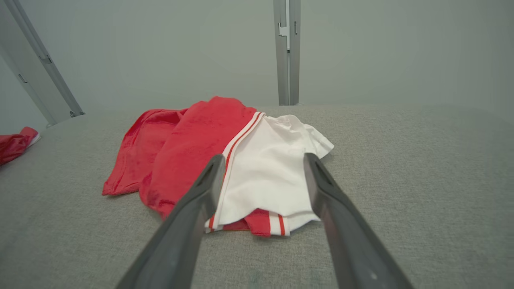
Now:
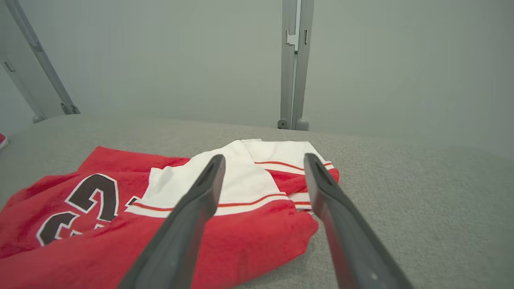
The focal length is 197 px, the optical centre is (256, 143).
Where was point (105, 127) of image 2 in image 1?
[127, 116]
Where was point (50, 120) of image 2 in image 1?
[72, 117]
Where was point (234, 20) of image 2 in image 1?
[231, 18]
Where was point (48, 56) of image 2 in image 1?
[57, 66]
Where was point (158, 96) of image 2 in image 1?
[164, 95]
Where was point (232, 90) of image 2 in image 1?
[232, 82]
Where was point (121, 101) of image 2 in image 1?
[128, 103]
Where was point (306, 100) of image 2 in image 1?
[301, 86]
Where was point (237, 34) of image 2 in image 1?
[234, 30]
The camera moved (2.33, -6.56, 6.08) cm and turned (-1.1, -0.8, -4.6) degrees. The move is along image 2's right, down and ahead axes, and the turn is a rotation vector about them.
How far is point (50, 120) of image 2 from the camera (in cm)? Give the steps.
In image 1: (72, 117)
Lens distortion: too large to triangulate
Depth by eye ≈ 47.8 cm
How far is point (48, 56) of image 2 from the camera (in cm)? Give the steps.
In image 1: (57, 66)
Lens distortion: too large to triangulate
Depth by eye ≈ 76.6 cm
